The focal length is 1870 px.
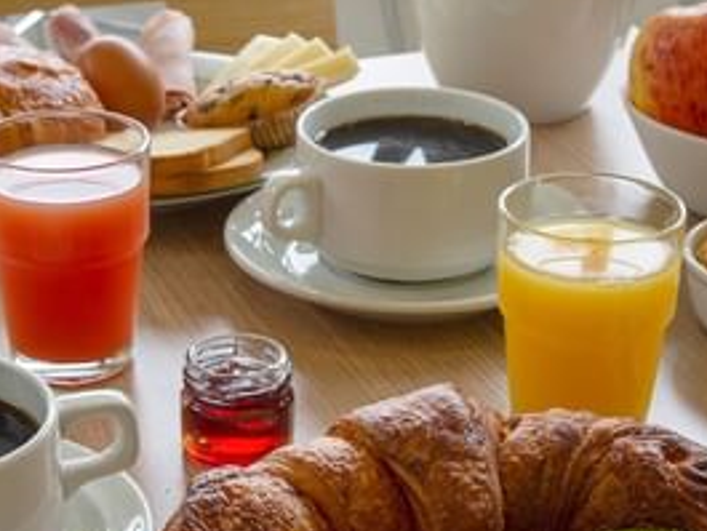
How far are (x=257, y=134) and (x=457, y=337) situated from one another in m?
0.27

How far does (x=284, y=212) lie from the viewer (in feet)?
3.84

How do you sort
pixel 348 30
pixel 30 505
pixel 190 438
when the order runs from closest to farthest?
pixel 30 505 → pixel 190 438 → pixel 348 30

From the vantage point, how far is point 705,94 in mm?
1252

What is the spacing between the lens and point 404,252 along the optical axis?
1.13 m

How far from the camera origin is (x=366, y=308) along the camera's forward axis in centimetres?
111

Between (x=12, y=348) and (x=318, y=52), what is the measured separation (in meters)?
0.43

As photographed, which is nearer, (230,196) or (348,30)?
(230,196)

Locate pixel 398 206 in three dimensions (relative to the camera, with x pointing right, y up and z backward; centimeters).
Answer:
(3, 4, -112)

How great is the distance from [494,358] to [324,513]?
0.29 m

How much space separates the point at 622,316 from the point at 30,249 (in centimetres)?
33

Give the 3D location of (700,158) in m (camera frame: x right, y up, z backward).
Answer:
(0.23, 0.07, -1.24)

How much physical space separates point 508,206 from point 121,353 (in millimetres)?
242

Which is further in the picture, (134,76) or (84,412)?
(134,76)

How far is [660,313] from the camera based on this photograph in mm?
995

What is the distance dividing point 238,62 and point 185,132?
14 cm

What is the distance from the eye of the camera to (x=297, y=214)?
1170mm

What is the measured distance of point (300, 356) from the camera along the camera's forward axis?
1.10 meters

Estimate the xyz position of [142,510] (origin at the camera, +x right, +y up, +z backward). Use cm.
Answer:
(-10, -12, -90)

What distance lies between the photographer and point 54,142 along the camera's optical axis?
113 centimetres

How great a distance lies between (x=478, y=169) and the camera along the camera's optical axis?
1125mm

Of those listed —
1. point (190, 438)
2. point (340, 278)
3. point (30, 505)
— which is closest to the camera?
point (30, 505)
